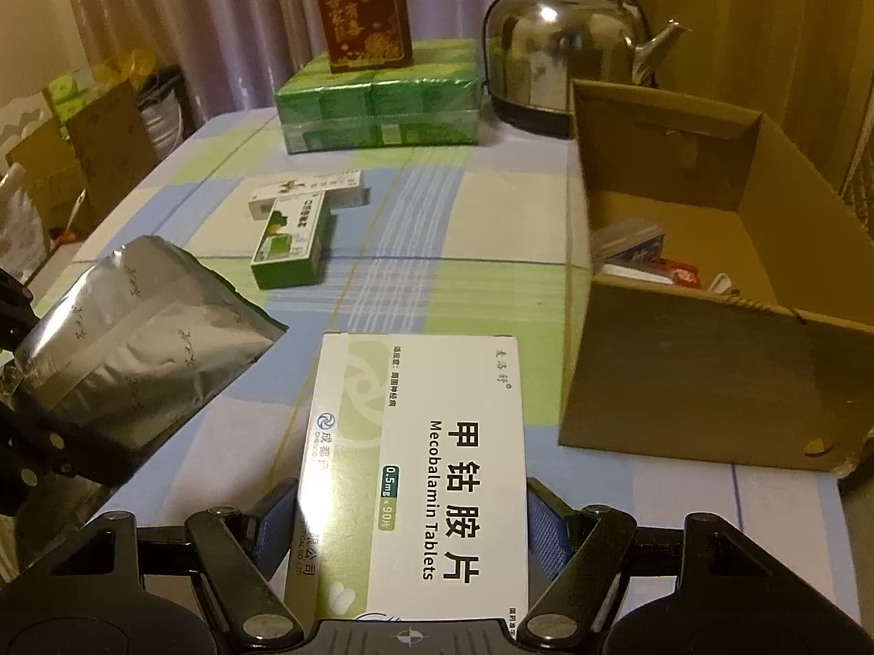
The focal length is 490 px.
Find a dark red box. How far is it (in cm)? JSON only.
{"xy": [362, 13], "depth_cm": 48.4}
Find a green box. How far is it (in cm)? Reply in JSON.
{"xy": [291, 240], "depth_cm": 41.3}
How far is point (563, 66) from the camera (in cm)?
51.2
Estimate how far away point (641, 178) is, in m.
0.442
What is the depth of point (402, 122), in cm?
54.8
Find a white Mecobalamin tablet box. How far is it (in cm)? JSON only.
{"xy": [417, 473], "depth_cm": 12.6}
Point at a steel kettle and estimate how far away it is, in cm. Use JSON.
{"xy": [566, 52], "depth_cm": 49.8}
